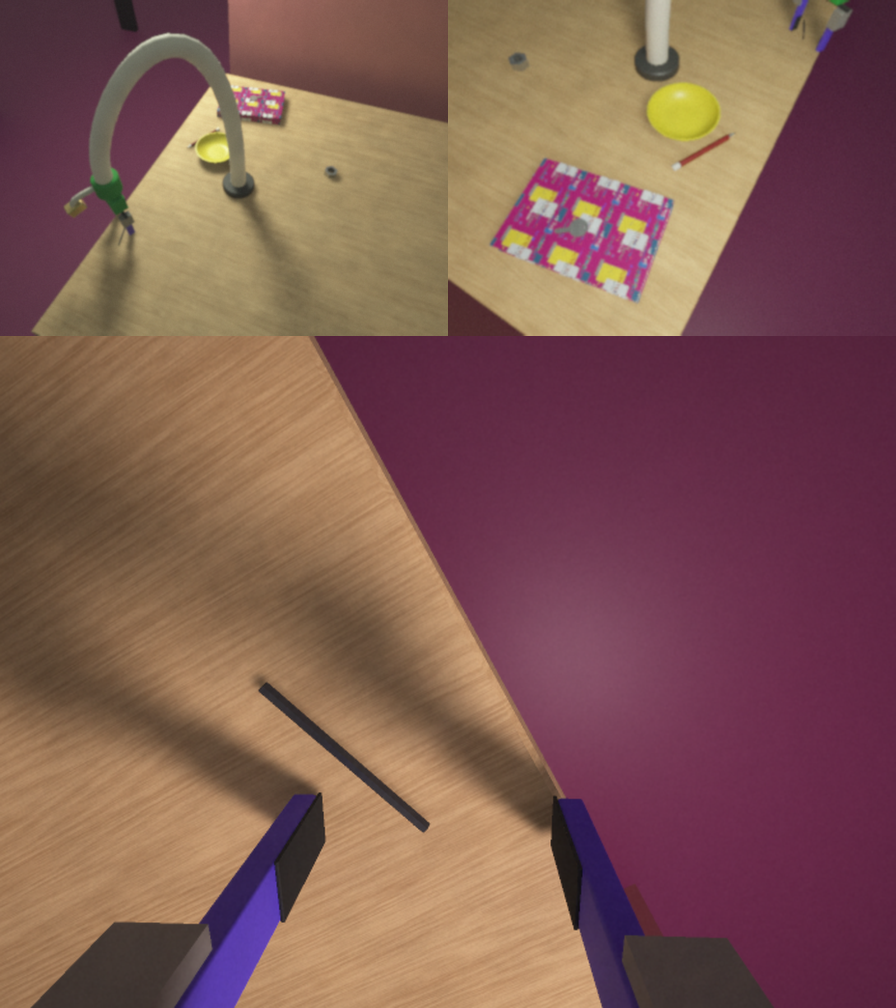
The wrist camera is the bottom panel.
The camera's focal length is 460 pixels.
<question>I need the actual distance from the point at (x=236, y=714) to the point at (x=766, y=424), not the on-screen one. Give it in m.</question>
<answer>That's roughly 1.094 meters.</answer>
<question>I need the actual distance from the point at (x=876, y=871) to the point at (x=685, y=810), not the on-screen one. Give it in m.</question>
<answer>That's roughly 0.505 meters.</answer>
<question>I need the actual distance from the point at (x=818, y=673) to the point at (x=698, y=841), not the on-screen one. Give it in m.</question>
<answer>That's roughly 0.459 meters.</answer>
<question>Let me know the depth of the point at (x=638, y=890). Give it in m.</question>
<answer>It's about 1.132 meters away.</answer>
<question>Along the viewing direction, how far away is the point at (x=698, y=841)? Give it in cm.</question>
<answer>Looks like 109.5 centimeters.</answer>
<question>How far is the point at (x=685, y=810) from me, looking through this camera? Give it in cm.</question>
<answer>The depth is 107.6 centimeters.</answer>
